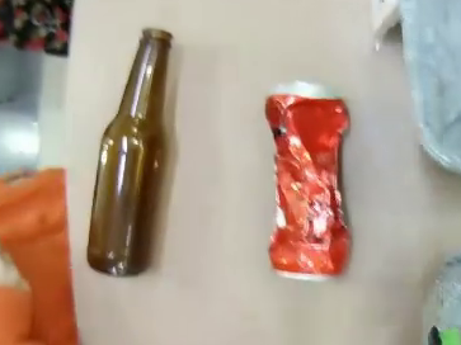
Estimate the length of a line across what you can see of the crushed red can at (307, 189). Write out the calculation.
Actual span ≈ 12.4 cm
Opposite edges: (306, 82), (309, 278)
Span in the image = √((309 − 306)² + (278 − 82)²) = 196 px
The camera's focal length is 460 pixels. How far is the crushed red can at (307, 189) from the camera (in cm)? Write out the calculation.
Distance from the camera = focal length × actual span / span in the image = 460 × 12.4 / 196 = 29.1 cm
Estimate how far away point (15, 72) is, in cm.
131.1
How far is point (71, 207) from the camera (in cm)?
40.9
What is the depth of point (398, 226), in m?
0.311
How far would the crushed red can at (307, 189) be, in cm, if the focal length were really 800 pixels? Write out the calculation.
Distance from the camera = focal length × actual span / span in the image = 800 × 12.4 / 196 = 50.6 cm
